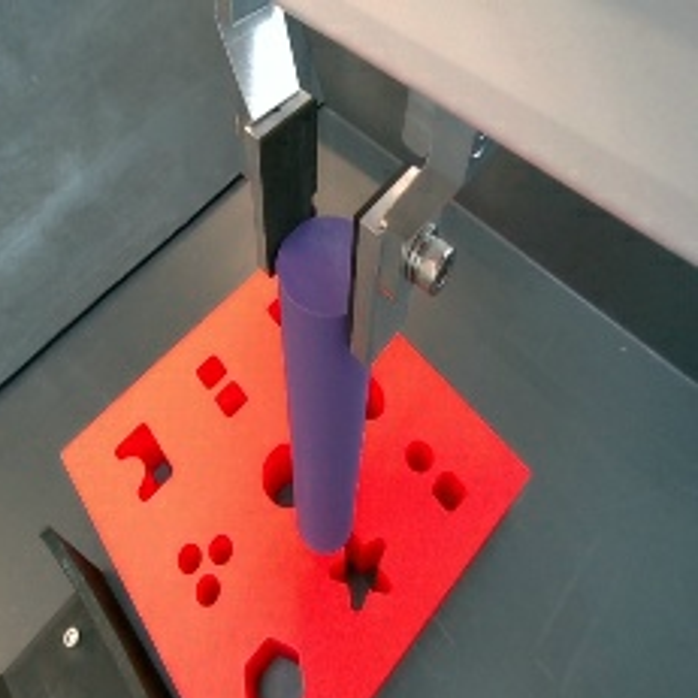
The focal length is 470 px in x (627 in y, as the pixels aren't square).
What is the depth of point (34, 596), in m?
0.34
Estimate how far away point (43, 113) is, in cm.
42.8
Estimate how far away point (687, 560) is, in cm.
32.6
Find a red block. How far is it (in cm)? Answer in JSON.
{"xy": [182, 475], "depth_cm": 32.1}
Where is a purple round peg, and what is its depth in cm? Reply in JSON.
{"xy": [324, 382], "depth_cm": 15.8}
